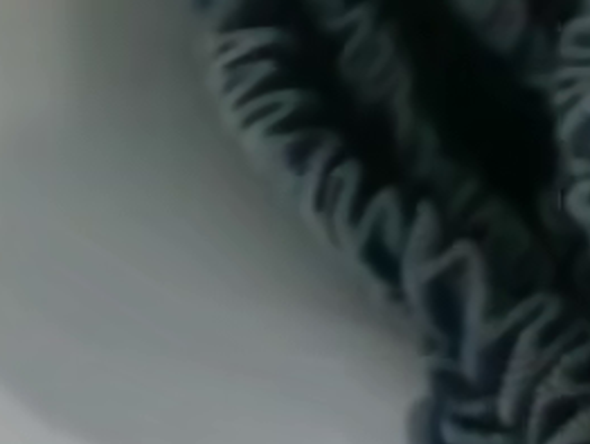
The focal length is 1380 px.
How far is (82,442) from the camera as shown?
8.84 inches

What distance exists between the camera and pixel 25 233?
205 mm

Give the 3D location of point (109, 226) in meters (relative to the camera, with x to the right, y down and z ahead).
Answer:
(-0.029, 0.001, 0.215)

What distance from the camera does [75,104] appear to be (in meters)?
0.204

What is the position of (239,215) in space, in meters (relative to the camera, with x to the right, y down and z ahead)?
(-0.009, -0.001, 0.232)

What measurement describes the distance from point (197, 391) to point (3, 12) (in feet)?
0.260

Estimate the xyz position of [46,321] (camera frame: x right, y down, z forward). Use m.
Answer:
(-0.039, 0.015, 0.212)

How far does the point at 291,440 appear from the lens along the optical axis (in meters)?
0.257

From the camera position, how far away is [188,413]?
0.783 feet

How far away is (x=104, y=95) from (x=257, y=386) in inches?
2.65

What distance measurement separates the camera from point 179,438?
239 mm

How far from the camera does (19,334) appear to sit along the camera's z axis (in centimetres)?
21.0

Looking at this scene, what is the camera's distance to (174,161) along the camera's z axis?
21.9 cm

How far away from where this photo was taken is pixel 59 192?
0.206 meters
